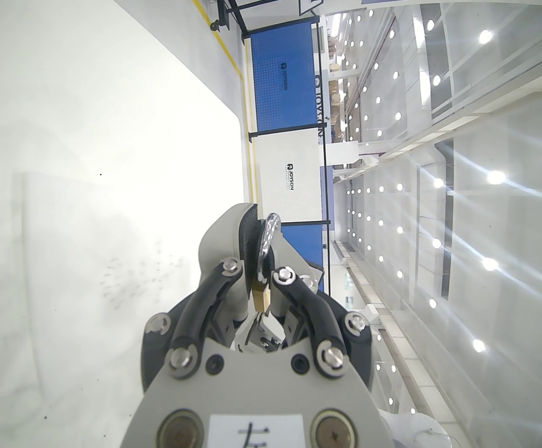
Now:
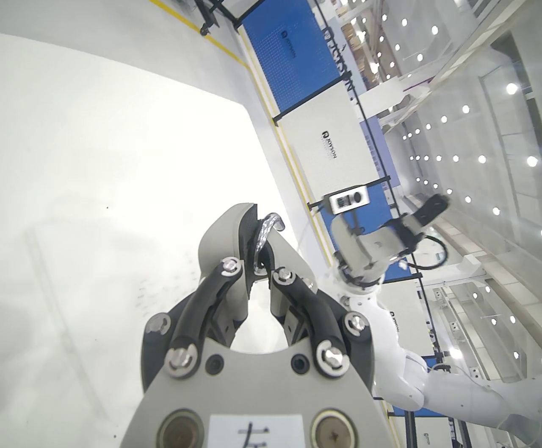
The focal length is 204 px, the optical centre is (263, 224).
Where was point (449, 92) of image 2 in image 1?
[391, 169]
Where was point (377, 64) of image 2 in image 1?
[346, 124]
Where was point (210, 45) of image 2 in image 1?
[215, 42]
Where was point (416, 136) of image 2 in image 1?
[357, 195]
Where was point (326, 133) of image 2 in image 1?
[290, 165]
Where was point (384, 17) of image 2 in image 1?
[365, 89]
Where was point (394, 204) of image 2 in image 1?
[326, 245]
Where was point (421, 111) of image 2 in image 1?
[366, 176]
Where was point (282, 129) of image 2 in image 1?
[254, 146]
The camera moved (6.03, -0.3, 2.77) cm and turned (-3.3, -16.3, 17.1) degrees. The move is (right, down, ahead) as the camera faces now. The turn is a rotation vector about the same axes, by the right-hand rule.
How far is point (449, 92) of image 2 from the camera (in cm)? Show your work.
Same point in image 1: (391, 169)
Lens distortion: too large to triangulate
Depth by eye ≈ 405.7 cm
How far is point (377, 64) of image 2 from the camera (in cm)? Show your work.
Same point in image 1: (346, 124)
Lens distortion: too large to triangulate
Depth by eye ≈ 530.9 cm
